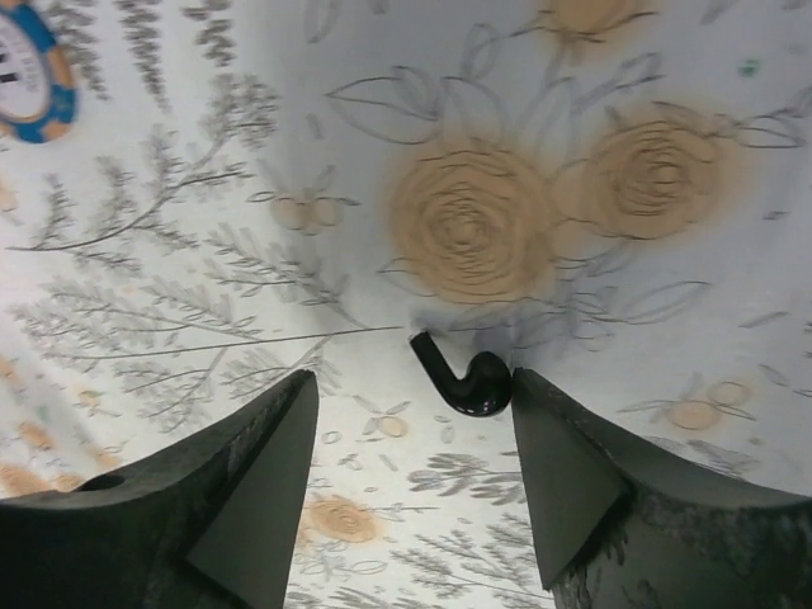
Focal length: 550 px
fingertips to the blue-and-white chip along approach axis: 5.9 cm.
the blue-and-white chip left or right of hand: Left.
